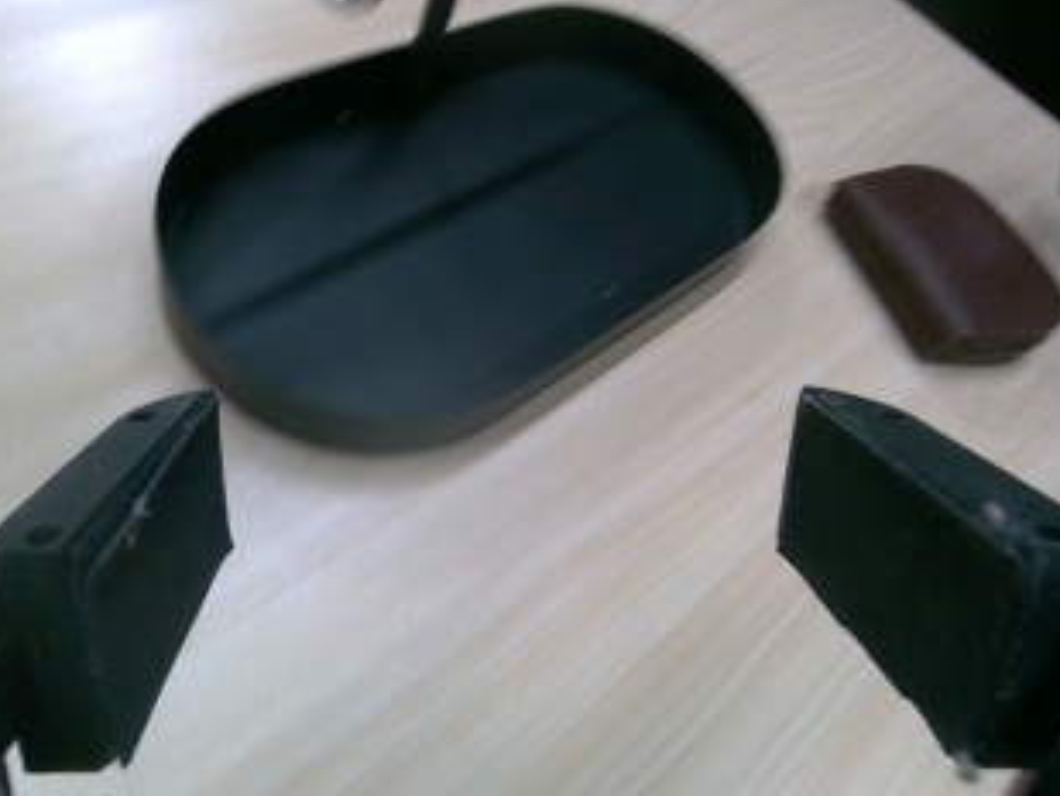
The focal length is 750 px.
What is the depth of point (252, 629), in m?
0.21
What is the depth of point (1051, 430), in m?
0.34
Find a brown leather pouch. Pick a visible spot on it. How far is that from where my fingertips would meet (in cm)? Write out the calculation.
Where the fingertips would meet: pixel (496, 434), depth ≈ 11.4 cm
Brown leather pouch: pixel (965, 286), depth ≈ 33.5 cm
Forward = object depth − fingertip depth = 33.5 − 11.4 = 22.1 cm
Right of the fingertips ≈ 23.2 cm
Down from the fingertips ≈ -5.2 cm
Total distance = √(forward² + right² + down²) = √(22.1² + 23.2² + (-5.2)²) = 32.5 cm
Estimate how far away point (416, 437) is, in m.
0.24
